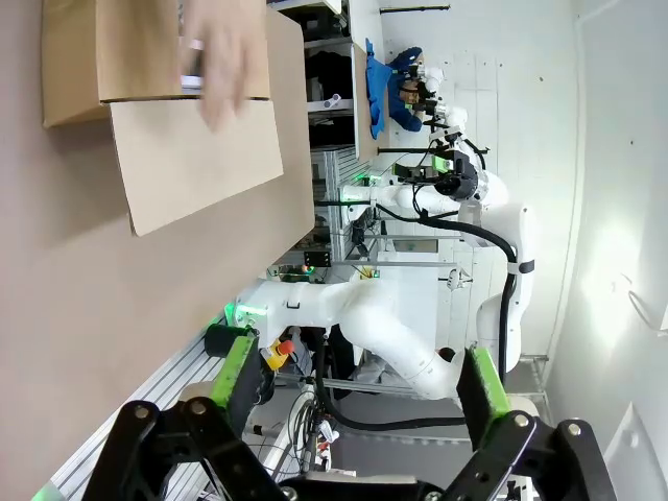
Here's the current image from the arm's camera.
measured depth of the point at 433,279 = 2041 mm
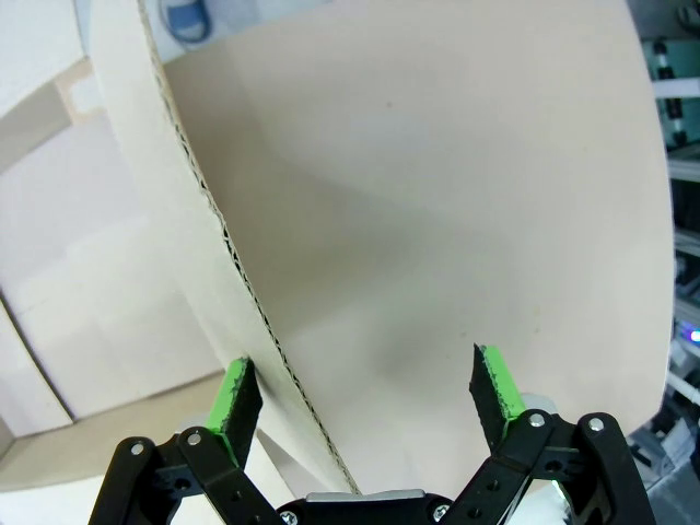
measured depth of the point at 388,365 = 351 mm
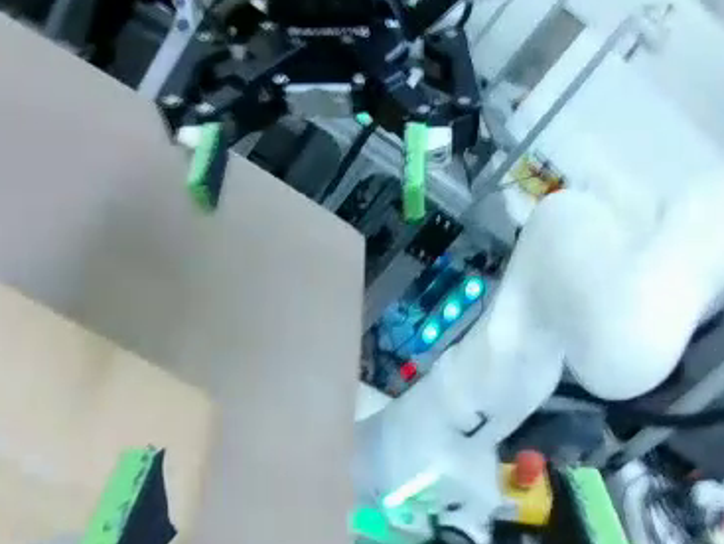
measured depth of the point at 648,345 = 565 mm
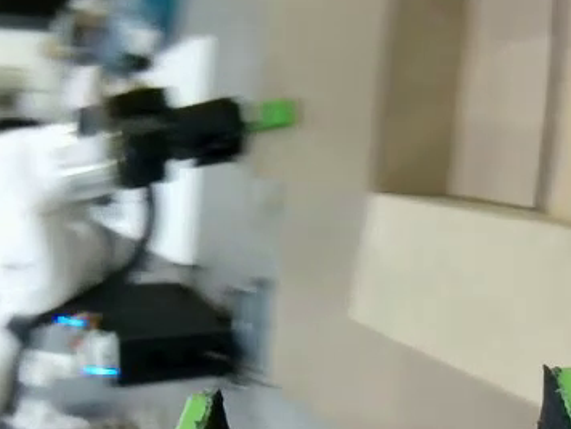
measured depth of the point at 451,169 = 594 mm
